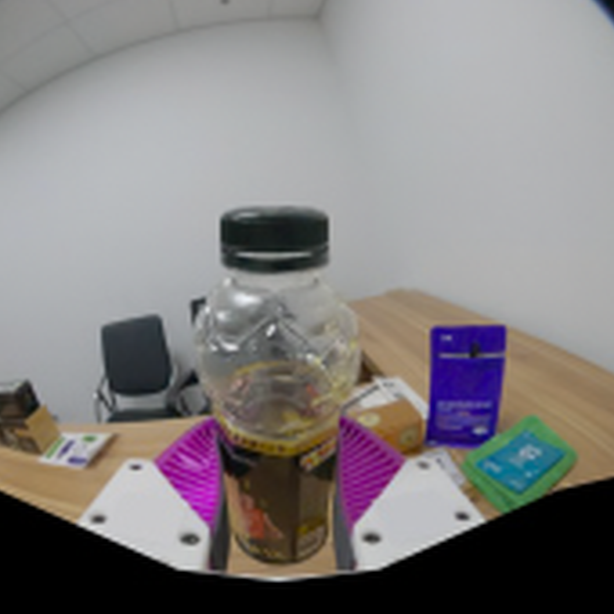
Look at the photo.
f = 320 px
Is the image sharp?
No, the image is somewhat blurry and low in resolution.
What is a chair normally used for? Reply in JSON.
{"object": "chair", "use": "sitting"}
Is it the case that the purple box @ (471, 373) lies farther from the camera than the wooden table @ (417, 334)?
no
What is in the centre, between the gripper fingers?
A clear bottle with a dark cap
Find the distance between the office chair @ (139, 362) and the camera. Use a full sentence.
The office chair @ (139, 362) is at a depth of 138.9cm.
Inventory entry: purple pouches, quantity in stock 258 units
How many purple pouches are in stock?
258 units
